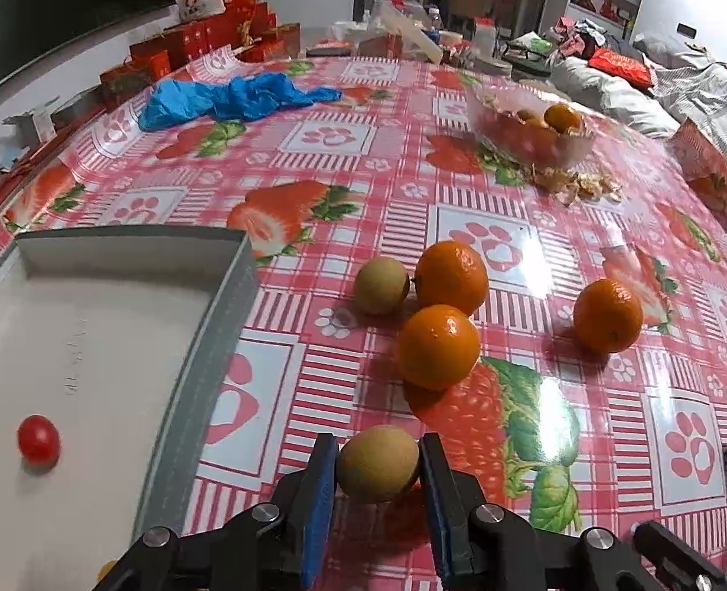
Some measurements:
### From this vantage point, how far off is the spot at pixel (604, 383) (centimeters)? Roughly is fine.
~15 cm

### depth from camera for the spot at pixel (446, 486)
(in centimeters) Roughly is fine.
~8 cm

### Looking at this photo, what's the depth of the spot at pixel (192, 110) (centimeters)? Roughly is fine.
~35 cm

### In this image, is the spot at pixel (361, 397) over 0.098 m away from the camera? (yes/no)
yes

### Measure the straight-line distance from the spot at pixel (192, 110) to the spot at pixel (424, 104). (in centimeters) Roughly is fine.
~26 cm

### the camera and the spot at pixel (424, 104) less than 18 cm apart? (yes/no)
no

